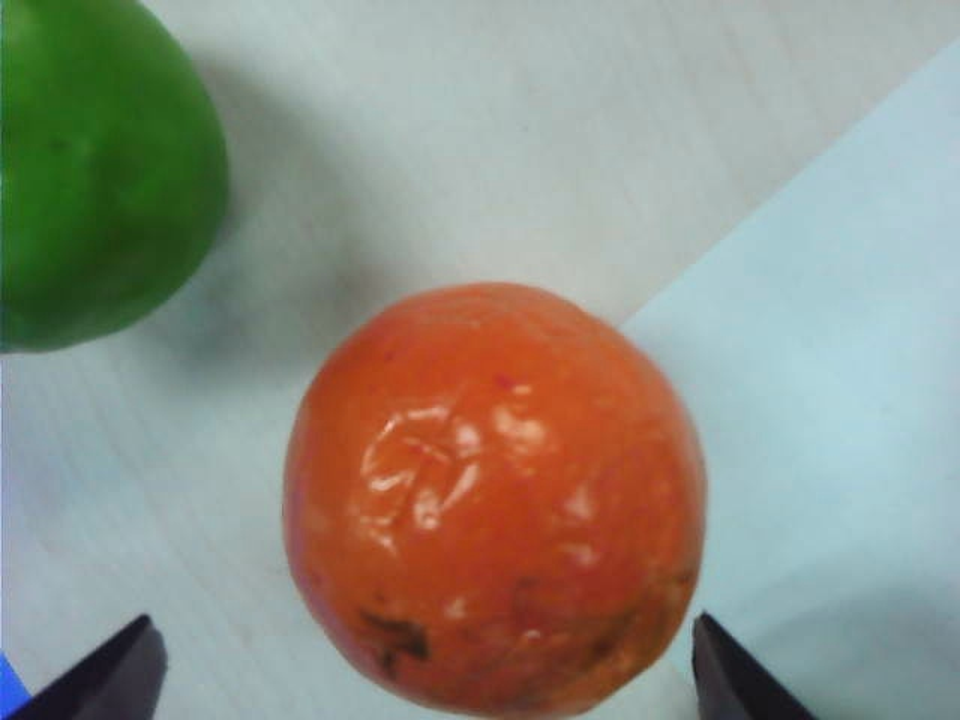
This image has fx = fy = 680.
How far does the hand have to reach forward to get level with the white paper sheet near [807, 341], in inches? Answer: 3.1 in
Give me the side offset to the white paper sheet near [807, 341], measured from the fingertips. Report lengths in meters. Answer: 0.082 m to the right
